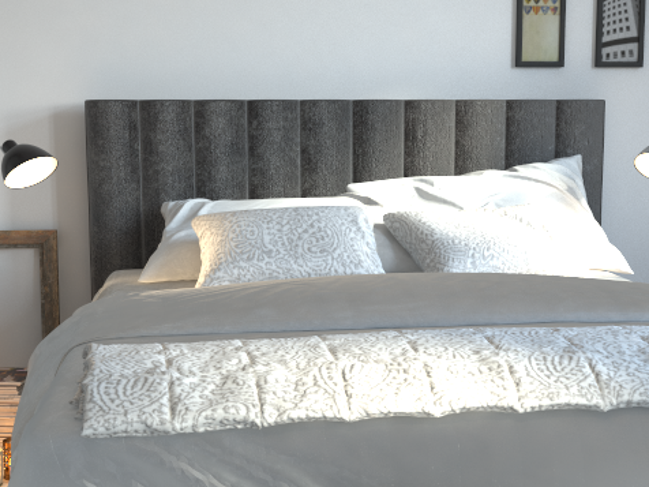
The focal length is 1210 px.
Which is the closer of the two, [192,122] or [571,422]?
[571,422]

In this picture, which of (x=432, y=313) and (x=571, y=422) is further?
(x=432, y=313)

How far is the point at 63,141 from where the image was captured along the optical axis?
156 inches

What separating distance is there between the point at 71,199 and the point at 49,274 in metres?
0.26

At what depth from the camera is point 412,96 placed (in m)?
4.07

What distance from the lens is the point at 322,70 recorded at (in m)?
4.03

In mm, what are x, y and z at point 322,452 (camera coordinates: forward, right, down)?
(1904, -3, 331)

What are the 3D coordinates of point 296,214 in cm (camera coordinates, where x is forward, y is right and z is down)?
(334, -8, -8)

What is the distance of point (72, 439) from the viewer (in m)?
1.89

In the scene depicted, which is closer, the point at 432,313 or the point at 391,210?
the point at 432,313

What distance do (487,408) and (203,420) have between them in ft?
1.51

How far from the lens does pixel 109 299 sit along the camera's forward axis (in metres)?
3.07

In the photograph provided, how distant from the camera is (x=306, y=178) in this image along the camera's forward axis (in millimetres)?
3898

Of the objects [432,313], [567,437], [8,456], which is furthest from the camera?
[8,456]

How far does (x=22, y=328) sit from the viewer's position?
13.2ft

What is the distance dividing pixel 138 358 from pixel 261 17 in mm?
2139

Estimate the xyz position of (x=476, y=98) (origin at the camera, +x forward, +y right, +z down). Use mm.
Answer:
(4096, 513, -486)

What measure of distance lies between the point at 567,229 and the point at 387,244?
61cm

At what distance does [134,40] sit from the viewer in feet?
13.0

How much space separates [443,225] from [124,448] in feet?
5.51

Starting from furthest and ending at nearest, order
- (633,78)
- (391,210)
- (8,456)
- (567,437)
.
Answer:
1. (633,78)
2. (391,210)
3. (8,456)
4. (567,437)

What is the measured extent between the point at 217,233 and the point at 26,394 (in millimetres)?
796

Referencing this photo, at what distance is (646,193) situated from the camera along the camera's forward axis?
13.8 ft
